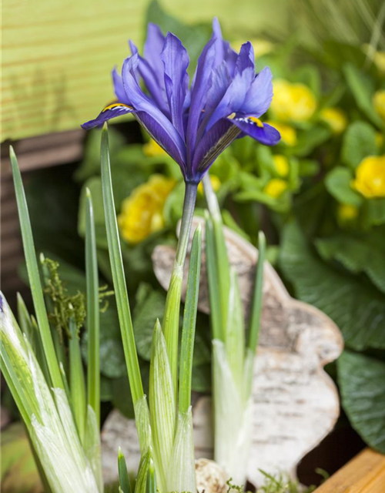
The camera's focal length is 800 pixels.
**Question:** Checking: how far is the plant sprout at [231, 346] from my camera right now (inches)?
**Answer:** Around 12.3 in.

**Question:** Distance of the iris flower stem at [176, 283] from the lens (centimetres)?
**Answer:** It's about 26.4 cm away.

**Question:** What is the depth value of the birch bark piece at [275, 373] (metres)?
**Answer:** The birch bark piece at [275, 373] sits about 0.335 m away.

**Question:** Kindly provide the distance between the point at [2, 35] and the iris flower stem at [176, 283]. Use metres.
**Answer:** Roughly 0.126 m in a straight line.

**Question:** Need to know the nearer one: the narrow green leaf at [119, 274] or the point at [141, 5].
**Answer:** The narrow green leaf at [119, 274] is in front.

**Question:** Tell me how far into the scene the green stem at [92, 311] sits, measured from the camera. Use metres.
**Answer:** The green stem at [92, 311] sits about 0.290 m away.

